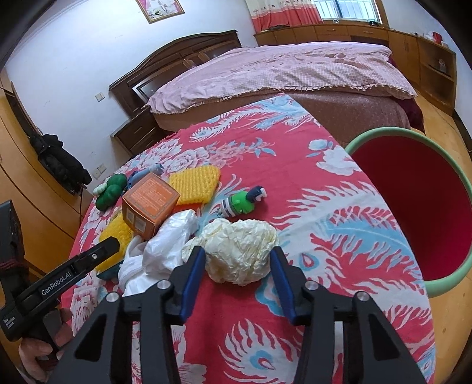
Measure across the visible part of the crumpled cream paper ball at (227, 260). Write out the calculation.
True size ≈ 4.2 cm
Endpoints: (225, 282), (232, 222)
Size in pixels = √((232 - 225)² + (282 - 222)²) = 60 px
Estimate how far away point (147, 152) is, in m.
0.401
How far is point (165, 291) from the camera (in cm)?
7.1
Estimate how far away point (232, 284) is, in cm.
13.6
